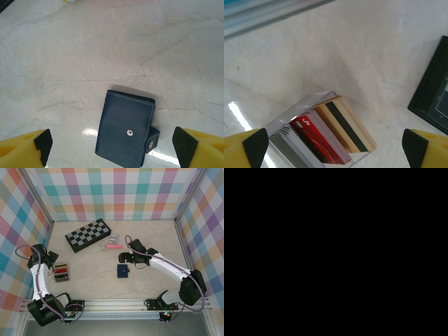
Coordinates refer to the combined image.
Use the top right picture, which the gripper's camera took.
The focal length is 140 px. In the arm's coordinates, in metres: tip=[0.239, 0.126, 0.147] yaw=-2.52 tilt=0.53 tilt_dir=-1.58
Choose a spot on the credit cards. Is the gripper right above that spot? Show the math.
Credit cards: pixel (325, 136)
Spot straight below the gripper: (314, 113)
Gap right in the picture: about 0.013 m
Gap up in the picture: about -0.030 m
Picture right, in the arm's axes = (cos(yaw), sin(yaw)) = (cos(-2.52), sin(-2.52)) = (-0.813, -0.582)
Picture up, in the arm's axes = (-sin(yaw), cos(yaw)) = (0.582, -0.813)
Move = gap right * picture right + gap up * picture up = 0.013 * (-0.813, -0.582) + (-0.030) * (0.582, -0.813) = (-0.028, 0.017) m
Target = tip + move = (0.239, 0.126) + (-0.028, 0.017) = (0.211, 0.143) m
Distance to move = sqrt((-0.028)^2 + 0.017^2) = 0.033 m
Lined up (within 0.02 m)? 0.033 >= 0.02, so no
